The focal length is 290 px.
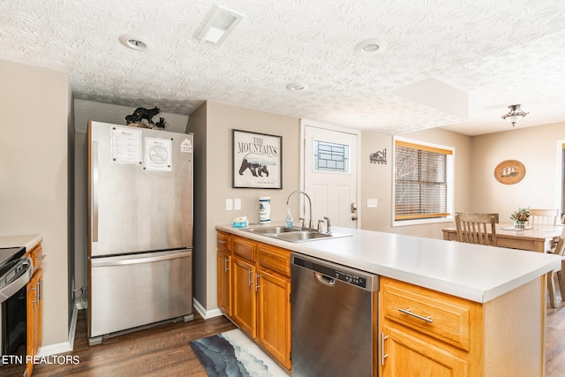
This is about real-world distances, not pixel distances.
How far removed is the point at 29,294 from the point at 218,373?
4.15 feet

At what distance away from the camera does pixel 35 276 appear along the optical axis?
1903 millimetres

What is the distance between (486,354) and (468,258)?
52 cm

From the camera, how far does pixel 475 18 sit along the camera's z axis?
60.6 inches

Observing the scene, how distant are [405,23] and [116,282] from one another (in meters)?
2.73

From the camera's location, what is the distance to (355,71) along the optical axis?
2221mm

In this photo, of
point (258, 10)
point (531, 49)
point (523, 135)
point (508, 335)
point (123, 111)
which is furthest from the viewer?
point (523, 135)

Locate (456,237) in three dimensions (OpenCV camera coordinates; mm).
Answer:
(2104, 586, 3553)

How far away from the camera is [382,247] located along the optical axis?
1.70 m

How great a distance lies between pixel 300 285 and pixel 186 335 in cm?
136

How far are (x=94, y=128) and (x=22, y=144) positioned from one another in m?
0.47

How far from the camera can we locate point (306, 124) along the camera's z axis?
3578 mm

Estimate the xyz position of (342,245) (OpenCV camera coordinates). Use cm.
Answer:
(37, 34, 179)

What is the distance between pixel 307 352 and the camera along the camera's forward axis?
5.51 feet

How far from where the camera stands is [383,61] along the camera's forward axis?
2.06 meters

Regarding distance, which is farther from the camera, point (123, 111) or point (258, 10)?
point (123, 111)

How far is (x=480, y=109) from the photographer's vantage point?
12.2ft

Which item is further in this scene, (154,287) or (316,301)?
(154,287)

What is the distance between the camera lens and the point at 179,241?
8.84ft

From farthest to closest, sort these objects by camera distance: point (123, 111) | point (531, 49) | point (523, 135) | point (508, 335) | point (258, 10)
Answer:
1. point (523, 135)
2. point (123, 111)
3. point (531, 49)
4. point (258, 10)
5. point (508, 335)

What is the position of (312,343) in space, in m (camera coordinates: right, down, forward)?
(0.17, 0.87, 1.64)

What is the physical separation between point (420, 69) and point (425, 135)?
3057 millimetres
